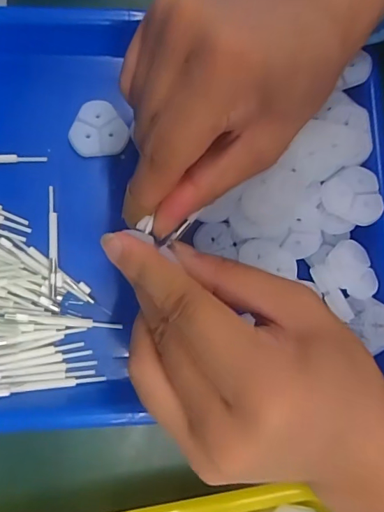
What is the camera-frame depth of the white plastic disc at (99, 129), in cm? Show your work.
Opposite edges: (68, 132), (130, 132)
Physical span parallel to the image plane ≈ 4.1 cm
Apparent span = 130 − 68 = 62 px
Focal length ≈ 440 px
Distance from the camera = focal length × physical span ÷ apparent span = 440 × 4.1 ÷ 62 = 29.1 cm
